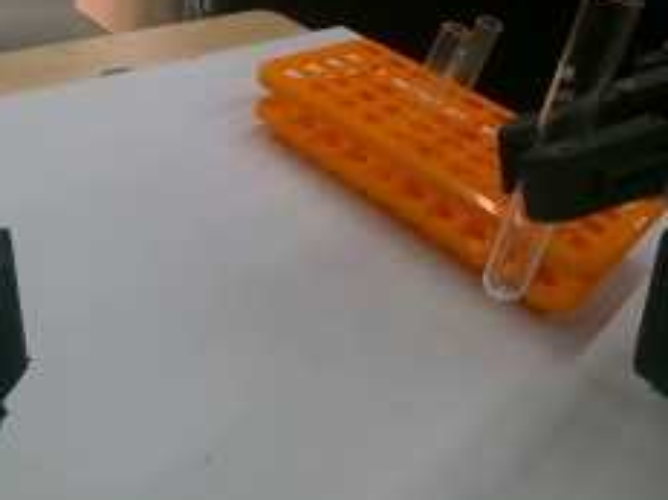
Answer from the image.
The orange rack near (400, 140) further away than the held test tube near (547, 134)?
yep
